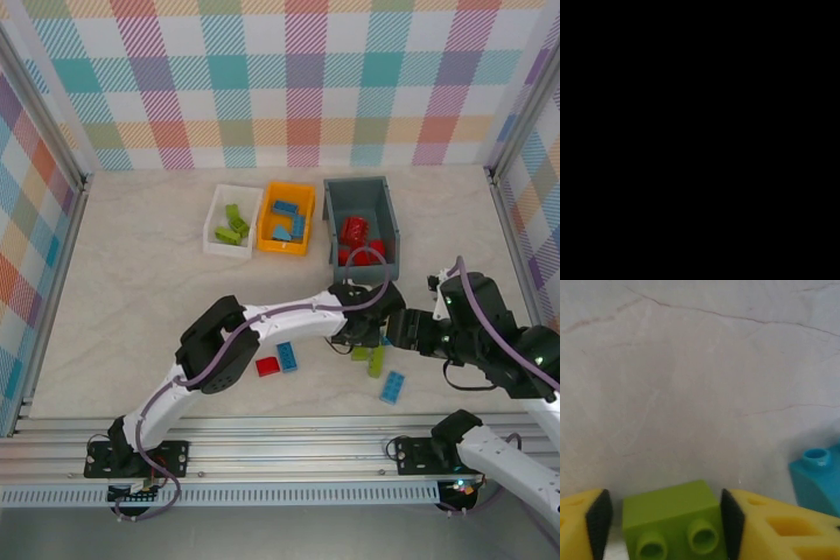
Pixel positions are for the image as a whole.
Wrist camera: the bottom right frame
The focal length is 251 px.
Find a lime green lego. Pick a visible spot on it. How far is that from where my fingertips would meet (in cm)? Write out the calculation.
Where the fingertips would meet: at (665, 502), depth ≈ 9.3 cm
Lime green lego: at (673, 518), depth ≈ 7.8 cm
Forward = object depth − fingertip depth = 7.8 − 9.3 = -1.5 cm
Right of the fingertips ≈ 0.2 cm
Down from the fingertips ≈ -0.1 cm
Straight-line distance = √(forward² + right² + down²) = √((-1.5)² + 0.2² + (-0.1)²) = 1.5 cm
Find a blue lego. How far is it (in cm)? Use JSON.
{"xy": [836, 474], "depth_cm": 8.6}
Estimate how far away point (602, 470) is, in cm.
9.1
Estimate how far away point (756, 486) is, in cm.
10.0
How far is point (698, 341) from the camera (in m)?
0.088
